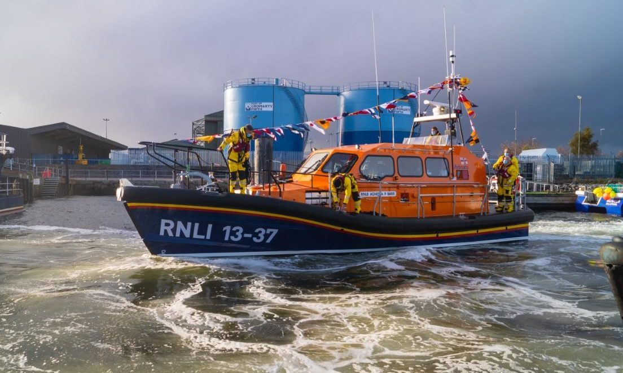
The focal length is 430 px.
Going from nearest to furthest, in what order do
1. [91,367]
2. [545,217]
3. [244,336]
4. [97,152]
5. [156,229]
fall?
1. [91,367]
2. [244,336]
3. [156,229]
4. [545,217]
5. [97,152]

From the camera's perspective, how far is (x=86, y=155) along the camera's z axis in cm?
4234

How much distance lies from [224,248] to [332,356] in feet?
10.8

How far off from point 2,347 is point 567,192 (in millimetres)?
22799

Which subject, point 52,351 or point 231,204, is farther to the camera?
point 231,204

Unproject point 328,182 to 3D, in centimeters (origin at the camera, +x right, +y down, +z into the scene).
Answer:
(29, -7, 724)

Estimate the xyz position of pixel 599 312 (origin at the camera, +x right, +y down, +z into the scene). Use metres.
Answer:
(3.17, 1.40, 4.79)

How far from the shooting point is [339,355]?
3539mm

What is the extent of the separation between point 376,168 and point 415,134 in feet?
59.6

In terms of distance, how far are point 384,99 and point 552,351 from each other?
89.7ft

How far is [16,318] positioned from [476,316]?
4.58 meters

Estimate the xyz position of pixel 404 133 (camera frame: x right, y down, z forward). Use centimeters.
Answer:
(617, -349, 2872)

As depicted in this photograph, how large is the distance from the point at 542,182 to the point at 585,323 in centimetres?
2526

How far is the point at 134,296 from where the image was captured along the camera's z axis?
16.3ft

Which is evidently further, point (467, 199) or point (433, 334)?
point (467, 199)

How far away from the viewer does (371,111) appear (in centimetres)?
899

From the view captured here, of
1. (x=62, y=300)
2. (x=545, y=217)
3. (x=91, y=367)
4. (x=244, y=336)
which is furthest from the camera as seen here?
(x=545, y=217)

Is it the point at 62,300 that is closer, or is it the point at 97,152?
the point at 62,300

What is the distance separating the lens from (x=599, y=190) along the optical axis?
60.7ft

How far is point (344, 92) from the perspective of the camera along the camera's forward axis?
31562mm

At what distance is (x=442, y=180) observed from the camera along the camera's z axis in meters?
8.22

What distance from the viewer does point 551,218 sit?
52.3ft

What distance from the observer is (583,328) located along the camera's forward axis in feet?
14.1
